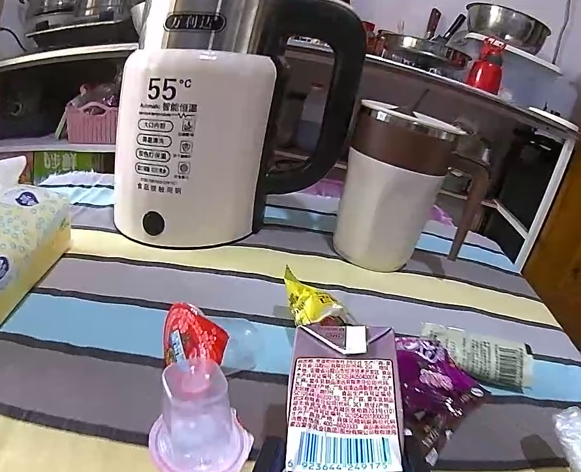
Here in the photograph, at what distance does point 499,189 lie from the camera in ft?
4.121

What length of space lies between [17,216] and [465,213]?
1.131 ft

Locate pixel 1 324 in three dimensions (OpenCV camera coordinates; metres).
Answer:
(-0.190, 0.041, 0.208)

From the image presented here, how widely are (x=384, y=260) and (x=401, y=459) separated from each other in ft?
0.844

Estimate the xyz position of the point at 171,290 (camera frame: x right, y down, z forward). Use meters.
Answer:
(-0.083, 0.035, 0.269)

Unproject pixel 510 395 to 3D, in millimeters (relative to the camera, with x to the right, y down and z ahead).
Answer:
(142, 98, 216)

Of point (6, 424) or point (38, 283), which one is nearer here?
point (6, 424)

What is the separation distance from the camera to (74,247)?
0.306m

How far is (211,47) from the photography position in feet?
0.914

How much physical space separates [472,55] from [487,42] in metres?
0.065

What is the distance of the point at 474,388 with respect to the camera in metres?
0.208

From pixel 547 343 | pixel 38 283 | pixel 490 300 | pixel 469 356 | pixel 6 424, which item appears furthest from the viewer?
pixel 490 300

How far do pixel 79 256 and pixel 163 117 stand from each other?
12.5cm

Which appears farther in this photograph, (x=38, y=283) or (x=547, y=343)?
(x=547, y=343)

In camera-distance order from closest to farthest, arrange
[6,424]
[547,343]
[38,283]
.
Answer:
[6,424]
[38,283]
[547,343]

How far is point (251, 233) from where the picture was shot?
36.9cm

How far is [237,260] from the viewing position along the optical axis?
0.323 metres

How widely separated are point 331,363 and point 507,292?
308 millimetres

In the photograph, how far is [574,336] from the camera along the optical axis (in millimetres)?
1178

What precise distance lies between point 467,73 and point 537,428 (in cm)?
95.5

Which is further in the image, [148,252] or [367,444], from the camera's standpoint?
[148,252]

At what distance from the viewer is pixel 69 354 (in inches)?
7.81

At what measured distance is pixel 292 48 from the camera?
88.0 cm
